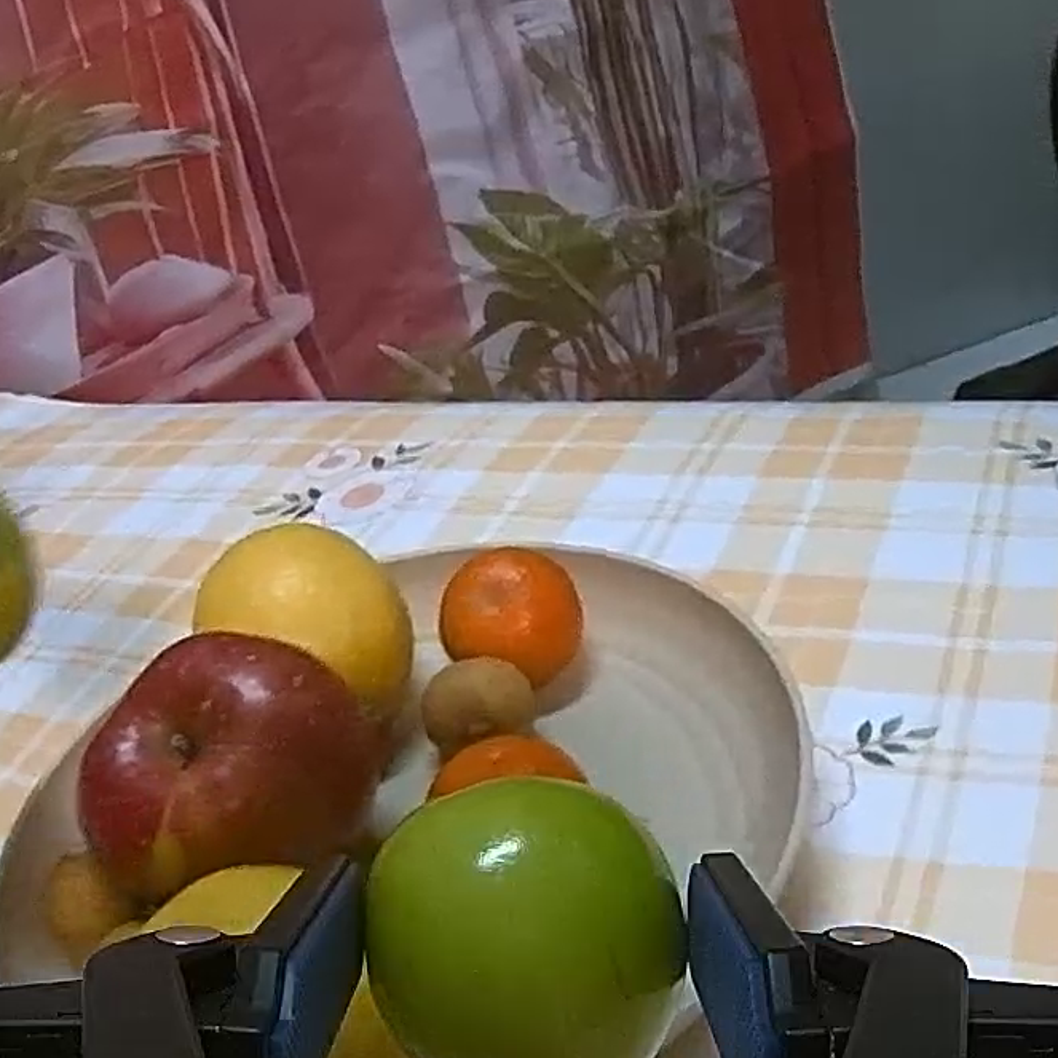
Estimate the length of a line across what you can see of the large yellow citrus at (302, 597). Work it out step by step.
Real span ≈ 5.8 cm
Edges: (217, 557), (412, 649)
Span in the image = sqrt((412 - 217)^2 + (649 - 557)^2) = 216 px
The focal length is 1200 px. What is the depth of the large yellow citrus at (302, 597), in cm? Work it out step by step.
Depth = focal length * real span / span in the image = 1200 * 5.8 / 216 = 32.2 cm
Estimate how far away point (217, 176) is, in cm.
73.3
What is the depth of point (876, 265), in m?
1.348
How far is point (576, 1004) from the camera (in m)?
0.123
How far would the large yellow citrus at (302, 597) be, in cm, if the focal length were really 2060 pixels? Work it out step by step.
Depth = focal length * real span / span in the image = 2060 * 5.8 / 216 = 55.3 cm
